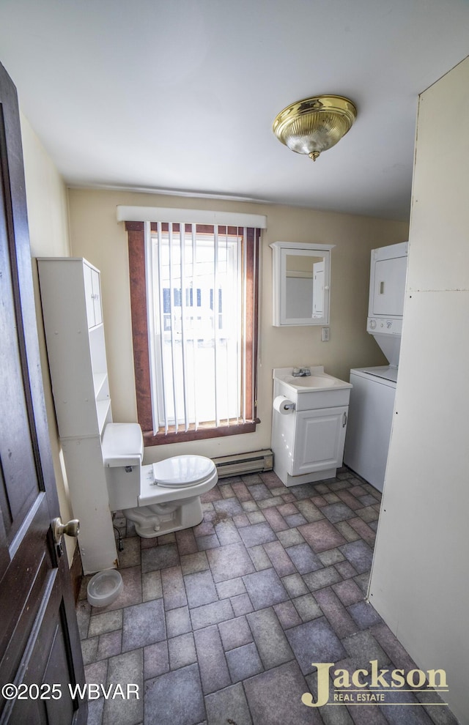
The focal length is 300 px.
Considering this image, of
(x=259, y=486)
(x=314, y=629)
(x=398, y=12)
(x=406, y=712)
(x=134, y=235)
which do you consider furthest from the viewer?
(x=259, y=486)

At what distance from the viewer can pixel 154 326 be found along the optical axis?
2.19 metres

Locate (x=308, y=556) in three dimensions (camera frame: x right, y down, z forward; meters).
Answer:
(0.44, 1.16, 1.79)

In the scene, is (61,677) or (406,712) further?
(406,712)

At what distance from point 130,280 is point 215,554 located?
1.87 meters

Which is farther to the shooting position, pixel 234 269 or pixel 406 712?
pixel 234 269

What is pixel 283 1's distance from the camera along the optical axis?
0.76 metres

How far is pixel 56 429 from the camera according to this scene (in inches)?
59.2

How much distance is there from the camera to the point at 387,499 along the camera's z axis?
136 centimetres

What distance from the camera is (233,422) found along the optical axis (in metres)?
2.54

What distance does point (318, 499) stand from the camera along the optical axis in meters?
2.31

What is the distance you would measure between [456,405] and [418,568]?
712 mm

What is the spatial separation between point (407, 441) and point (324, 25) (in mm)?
1401

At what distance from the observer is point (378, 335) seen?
2605mm

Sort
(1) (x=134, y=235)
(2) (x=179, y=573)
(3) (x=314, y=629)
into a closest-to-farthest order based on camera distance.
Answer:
(3) (x=314, y=629), (2) (x=179, y=573), (1) (x=134, y=235)

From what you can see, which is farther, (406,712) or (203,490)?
(203,490)

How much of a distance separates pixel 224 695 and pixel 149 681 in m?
0.31

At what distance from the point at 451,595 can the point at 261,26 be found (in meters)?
1.91

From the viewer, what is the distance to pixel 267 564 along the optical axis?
1736 millimetres

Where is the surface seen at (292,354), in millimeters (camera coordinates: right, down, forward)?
(515, -74, 2654)

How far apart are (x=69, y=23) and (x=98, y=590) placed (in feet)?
7.43

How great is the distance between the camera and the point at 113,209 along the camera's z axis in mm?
2031

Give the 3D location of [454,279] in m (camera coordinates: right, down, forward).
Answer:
(0.74, -0.28, 1.01)
